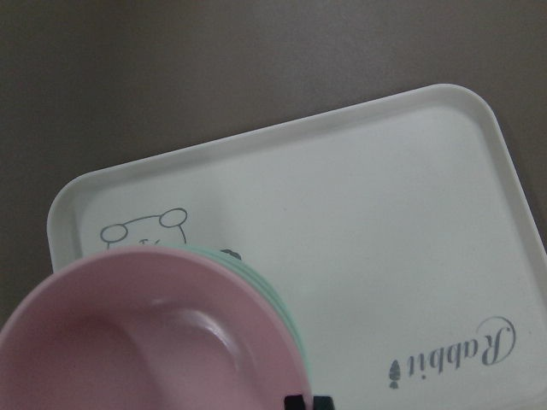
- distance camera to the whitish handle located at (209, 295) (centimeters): not in frame
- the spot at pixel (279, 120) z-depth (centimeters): 27.9
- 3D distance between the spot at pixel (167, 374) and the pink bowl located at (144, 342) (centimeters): 2.1
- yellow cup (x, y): no yellow cup in this image
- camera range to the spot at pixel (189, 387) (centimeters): 21.1
